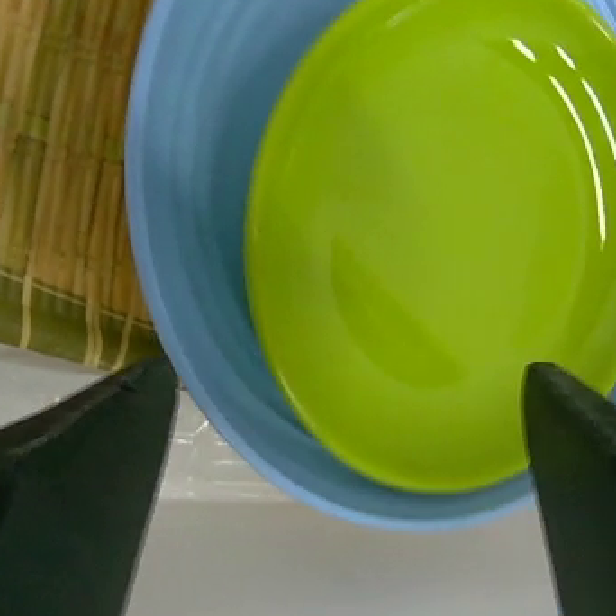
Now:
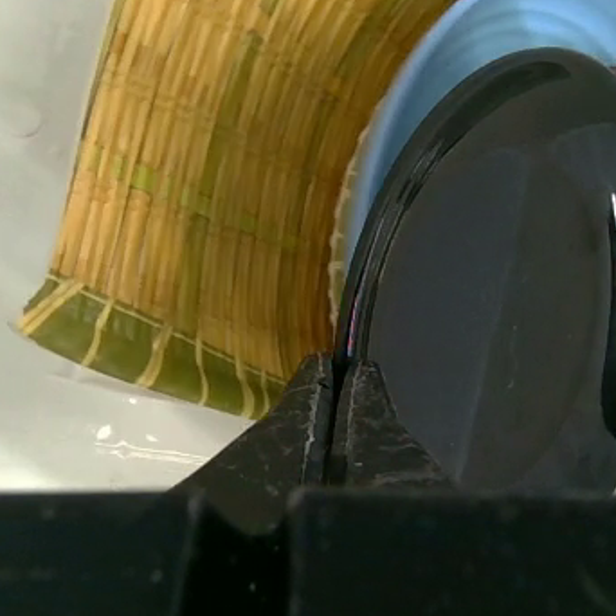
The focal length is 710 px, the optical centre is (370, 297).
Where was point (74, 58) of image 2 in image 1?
out of view
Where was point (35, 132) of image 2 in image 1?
out of view
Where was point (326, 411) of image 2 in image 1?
on the gripper
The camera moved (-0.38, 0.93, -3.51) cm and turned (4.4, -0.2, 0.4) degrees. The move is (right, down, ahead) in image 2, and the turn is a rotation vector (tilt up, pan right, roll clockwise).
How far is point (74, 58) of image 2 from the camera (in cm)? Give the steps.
Same point in image 1: out of view, so can't triangulate
Depth ≈ 24.2 cm
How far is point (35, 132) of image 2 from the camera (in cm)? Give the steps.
Same point in image 1: out of view, so can't triangulate
Depth ≈ 24.0 cm
